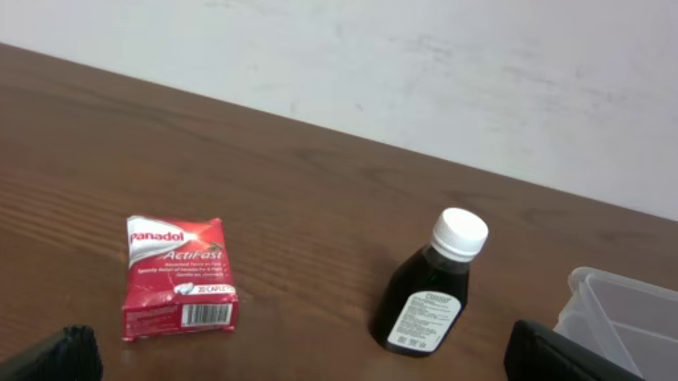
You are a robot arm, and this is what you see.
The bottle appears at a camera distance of two hundred seventy millimetres.
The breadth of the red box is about sixty-six millimetres.
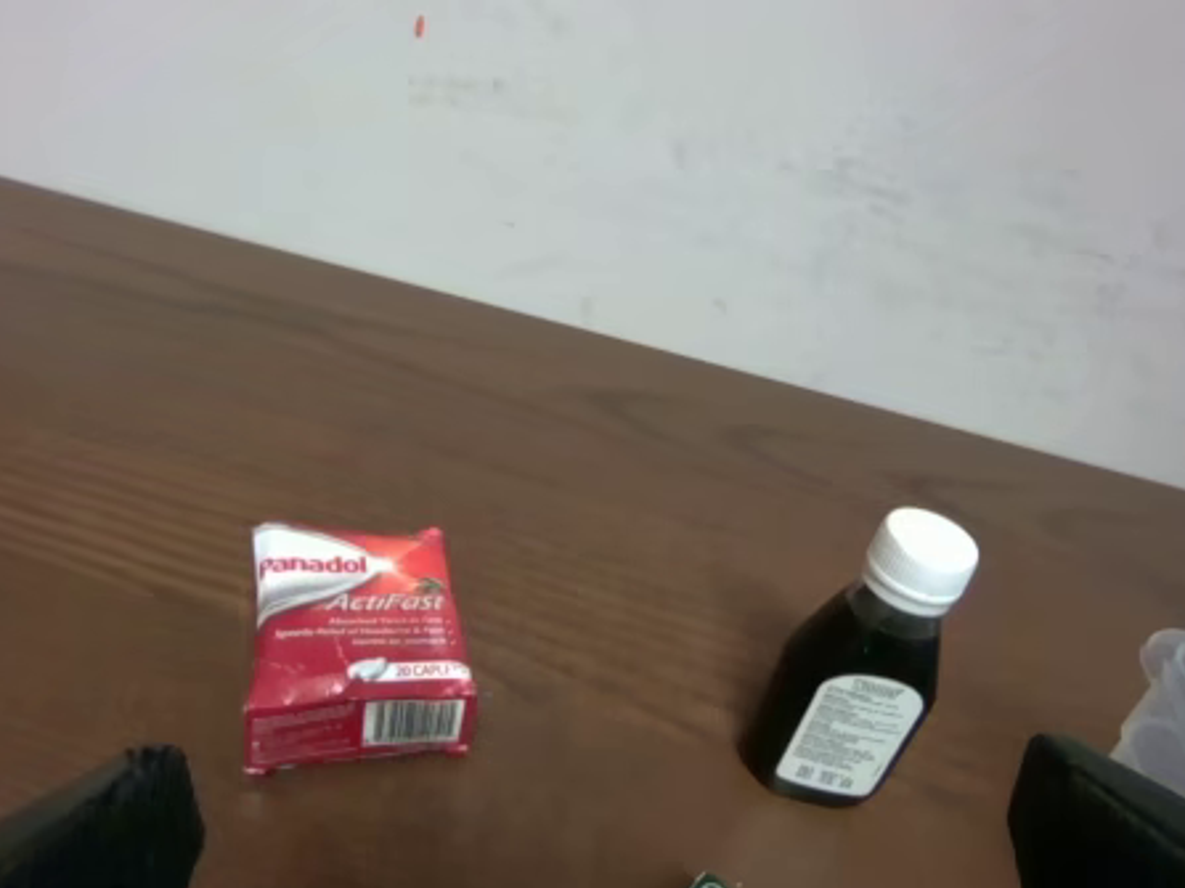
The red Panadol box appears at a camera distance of two hundred seventy-five millimetres.
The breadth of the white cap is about thirty millimetres.
